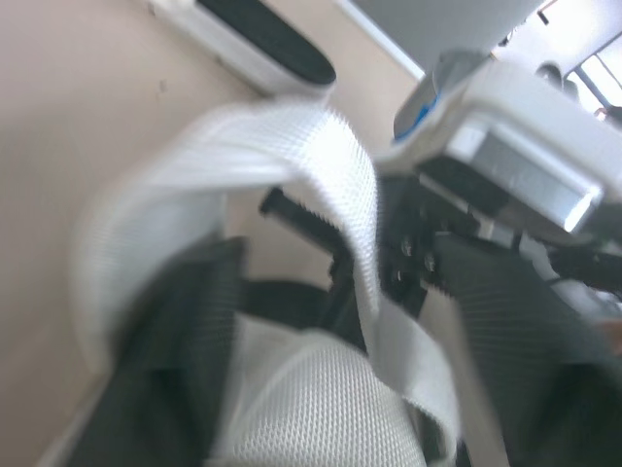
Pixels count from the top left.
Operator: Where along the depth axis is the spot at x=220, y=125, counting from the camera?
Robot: Somewhere near 73 millimeters.
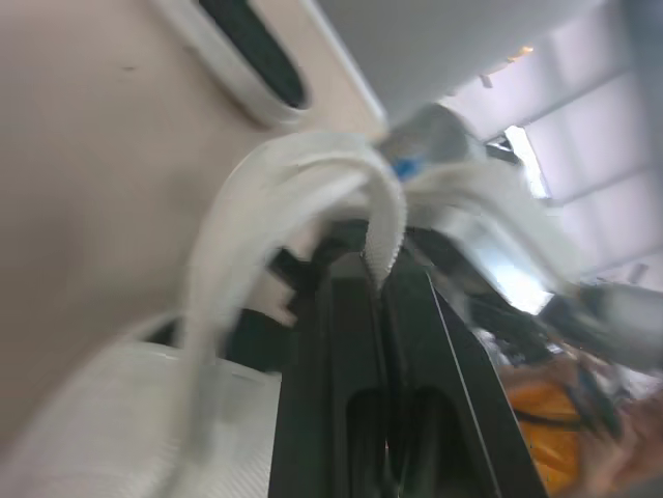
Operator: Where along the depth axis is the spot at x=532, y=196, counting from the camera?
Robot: Somewhere near 113 millimeters.
